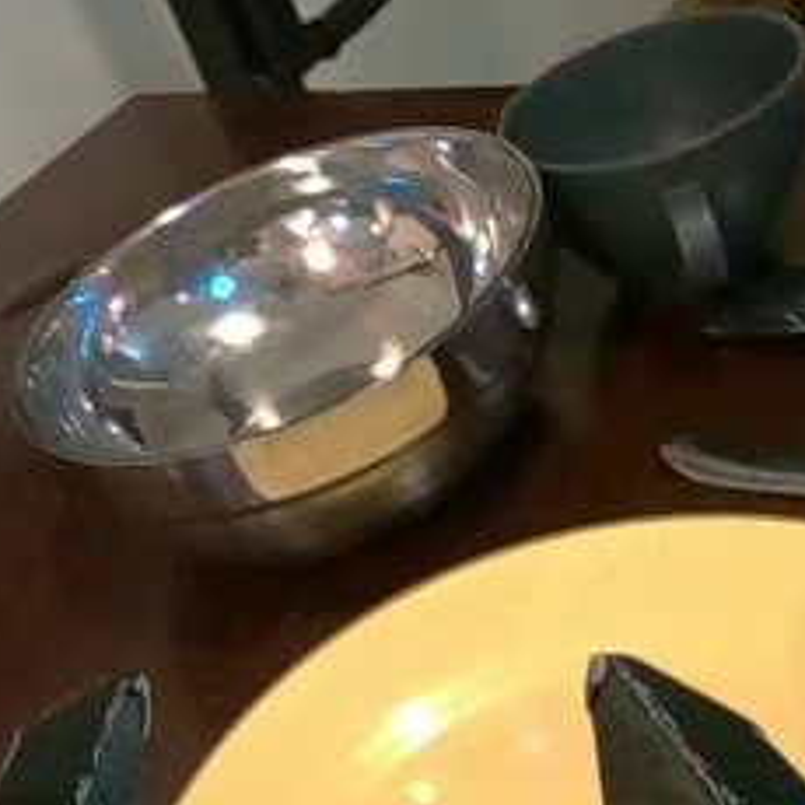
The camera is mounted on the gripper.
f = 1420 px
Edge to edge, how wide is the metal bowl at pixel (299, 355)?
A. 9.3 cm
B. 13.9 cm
B
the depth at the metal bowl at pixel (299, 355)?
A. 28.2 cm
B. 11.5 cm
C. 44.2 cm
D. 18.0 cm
C
